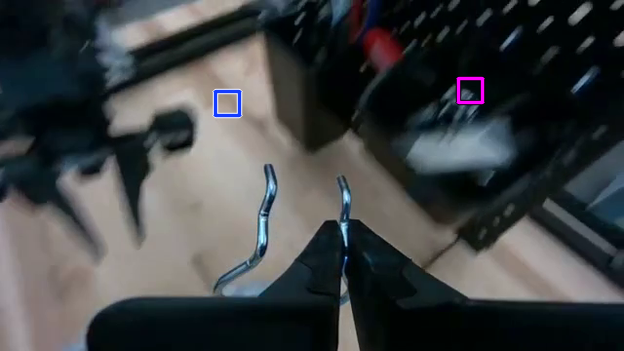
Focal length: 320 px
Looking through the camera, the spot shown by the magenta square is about 0.221 m away.
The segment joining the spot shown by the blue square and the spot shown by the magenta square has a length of 0.381 m.
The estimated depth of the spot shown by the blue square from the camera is 0.503 m.
